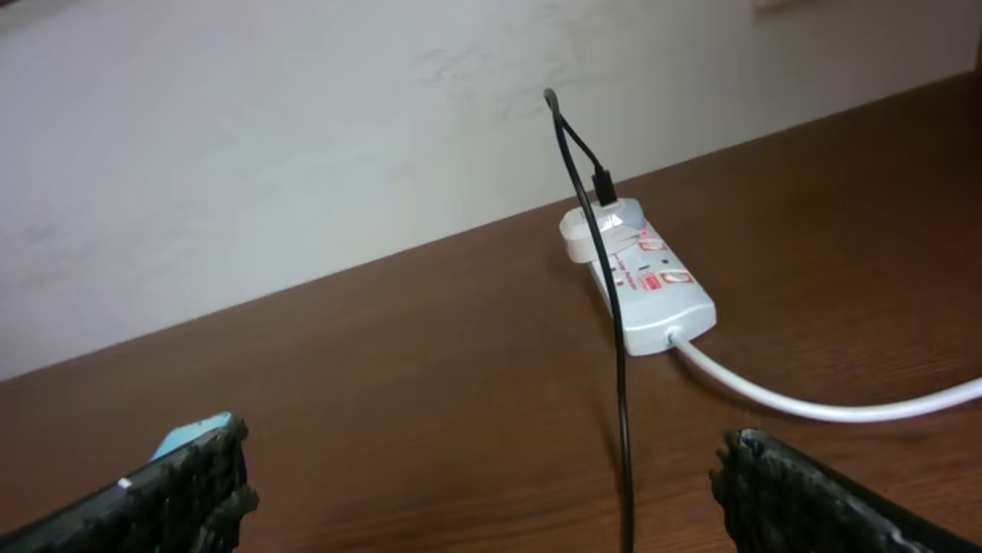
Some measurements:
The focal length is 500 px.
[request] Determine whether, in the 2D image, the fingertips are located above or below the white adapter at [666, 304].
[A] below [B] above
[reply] A
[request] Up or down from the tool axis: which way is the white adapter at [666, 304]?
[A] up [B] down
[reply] B
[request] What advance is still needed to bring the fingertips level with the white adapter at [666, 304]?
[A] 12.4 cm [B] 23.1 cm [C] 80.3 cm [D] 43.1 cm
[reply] B
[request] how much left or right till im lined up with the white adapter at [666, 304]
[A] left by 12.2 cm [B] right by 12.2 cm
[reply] B
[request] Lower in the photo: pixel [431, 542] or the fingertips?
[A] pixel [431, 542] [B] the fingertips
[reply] A
